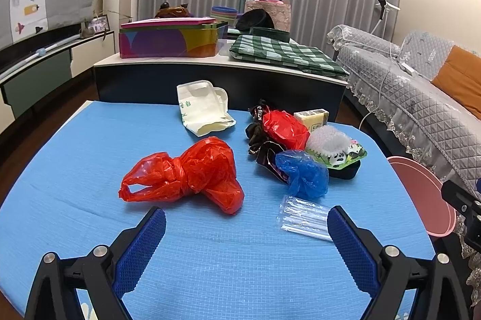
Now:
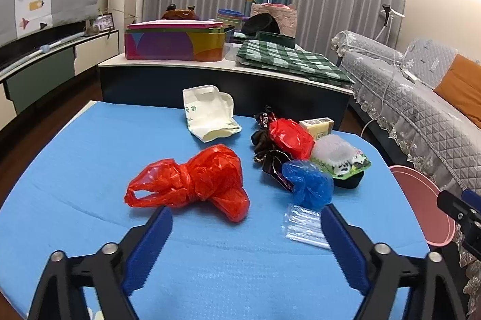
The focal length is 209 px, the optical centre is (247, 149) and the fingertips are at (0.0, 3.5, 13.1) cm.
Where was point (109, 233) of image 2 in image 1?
[105, 229]
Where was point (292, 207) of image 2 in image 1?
[287, 198]
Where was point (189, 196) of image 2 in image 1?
[182, 189]
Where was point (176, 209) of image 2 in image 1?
[170, 202]
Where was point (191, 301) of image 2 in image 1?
[186, 295]
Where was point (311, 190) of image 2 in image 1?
[306, 180]
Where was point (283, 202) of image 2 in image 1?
[278, 193]
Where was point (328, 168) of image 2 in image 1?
[324, 159]
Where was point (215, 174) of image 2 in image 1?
[208, 166]
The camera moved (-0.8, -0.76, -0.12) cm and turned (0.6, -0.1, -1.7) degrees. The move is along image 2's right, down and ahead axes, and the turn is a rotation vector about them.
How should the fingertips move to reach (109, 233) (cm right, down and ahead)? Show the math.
Match in image 1: (105, 229)
Lens distortion: too large to triangulate
Estimated depth ≈ 19.0 cm
Right of the camera ≈ -16.1 cm
Down from the camera ≈ 9.8 cm
Offset = (right, down, depth) - fingertips = (-16.1, 9.8, 19.0) - (0.0, 3.5, 13.1) = (-16.1, 6.3, 5.9) cm
Is that point where the fingertips would close? no
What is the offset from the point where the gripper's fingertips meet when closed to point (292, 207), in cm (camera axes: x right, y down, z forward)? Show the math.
Match in image 1: (287, 198)
Lens distortion: small
Without the rotation = (287, 198) rotated by (-0.6, 0.1, 1.7) degrees = (286, 202)
Parallax in x = 286 - 292 = -6 px, too small to triangulate
Estimated depth ≈ 26.2 cm
Right of the camera ≈ 5.9 cm
Down from the camera ≈ 7.6 cm
Offset = (right, down, depth) - fingertips = (5.9, 7.6, 26.2) - (0.0, 3.5, 13.1) = (5.9, 4.1, 13.1) cm
Is that point where the fingertips would close? no
